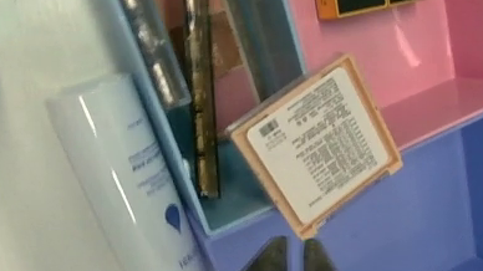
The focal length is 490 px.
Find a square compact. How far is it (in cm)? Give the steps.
Pixel: (315, 144)
Endpoints: (263, 186), (378, 109)
Size in pixels = √((378 - 263)² + (186 - 109)²) = 138 px
Real size ≈ 7.0 cm
Distance = focal length · real size / size in pixels = 490 · 7.0 / 138 = 24.9 cm
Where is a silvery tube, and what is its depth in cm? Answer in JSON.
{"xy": [141, 10], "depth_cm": 20.0}
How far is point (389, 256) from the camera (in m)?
0.39
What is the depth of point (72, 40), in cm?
25.4
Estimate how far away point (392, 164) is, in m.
0.26
